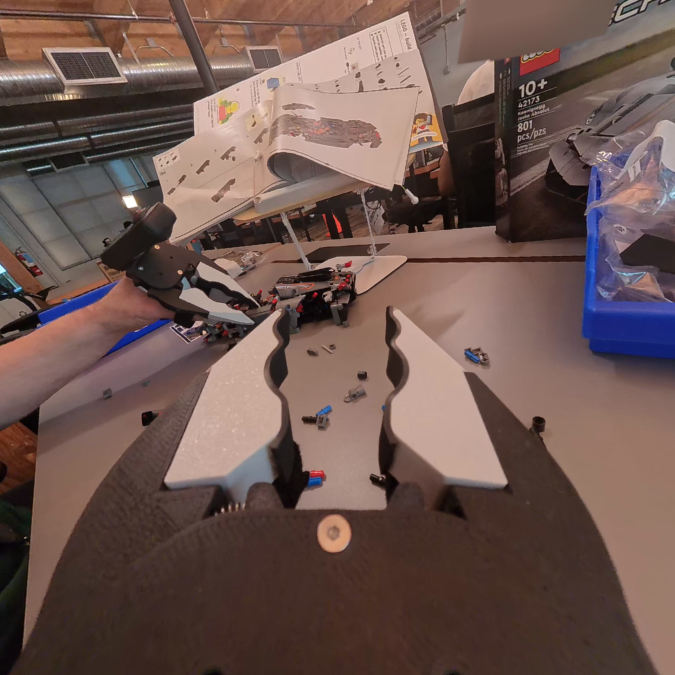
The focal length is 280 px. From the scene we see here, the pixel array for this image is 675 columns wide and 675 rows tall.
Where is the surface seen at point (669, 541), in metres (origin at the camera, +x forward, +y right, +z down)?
(0.132, 0.155, 0.095)

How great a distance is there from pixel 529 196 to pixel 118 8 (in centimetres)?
543.7

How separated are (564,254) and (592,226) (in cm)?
23.5

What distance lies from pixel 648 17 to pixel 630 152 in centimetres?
14.5

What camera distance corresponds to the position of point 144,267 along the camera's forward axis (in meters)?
0.35

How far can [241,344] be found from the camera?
10.4 cm

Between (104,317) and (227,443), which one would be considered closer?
(227,443)

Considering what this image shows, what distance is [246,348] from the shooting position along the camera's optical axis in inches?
4.02

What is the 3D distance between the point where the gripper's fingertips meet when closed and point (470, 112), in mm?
1058

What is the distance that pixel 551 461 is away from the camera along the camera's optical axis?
0.216 ft

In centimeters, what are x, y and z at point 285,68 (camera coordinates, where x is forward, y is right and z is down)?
(53.4, -9.7, -50.8)

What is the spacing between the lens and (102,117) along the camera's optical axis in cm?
437.9

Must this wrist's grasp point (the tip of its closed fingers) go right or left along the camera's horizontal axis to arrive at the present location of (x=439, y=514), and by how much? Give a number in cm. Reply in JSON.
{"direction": "right", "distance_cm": 1.8}

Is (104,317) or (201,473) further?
(104,317)

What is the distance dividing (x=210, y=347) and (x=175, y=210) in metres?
0.28

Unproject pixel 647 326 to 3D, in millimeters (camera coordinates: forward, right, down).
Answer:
(187, 205, -8)

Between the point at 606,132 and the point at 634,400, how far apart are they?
1.146ft

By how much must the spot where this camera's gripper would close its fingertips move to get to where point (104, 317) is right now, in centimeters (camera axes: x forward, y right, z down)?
(22.4, -31.0, -1.2)

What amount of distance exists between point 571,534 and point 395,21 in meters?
0.73

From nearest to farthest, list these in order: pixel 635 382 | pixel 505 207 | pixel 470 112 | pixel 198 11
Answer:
1. pixel 635 382
2. pixel 505 207
3. pixel 470 112
4. pixel 198 11

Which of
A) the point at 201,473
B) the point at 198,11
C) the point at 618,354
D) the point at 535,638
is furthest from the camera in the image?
the point at 198,11

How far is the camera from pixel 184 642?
0.04 m

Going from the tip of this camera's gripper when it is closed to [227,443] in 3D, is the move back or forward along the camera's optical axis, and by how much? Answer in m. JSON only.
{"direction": "back", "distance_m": 0.084}

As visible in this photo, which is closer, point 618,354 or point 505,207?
point 618,354

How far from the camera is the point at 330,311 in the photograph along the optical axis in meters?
0.42

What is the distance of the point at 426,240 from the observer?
610 mm

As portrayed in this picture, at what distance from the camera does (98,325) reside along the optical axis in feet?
1.24
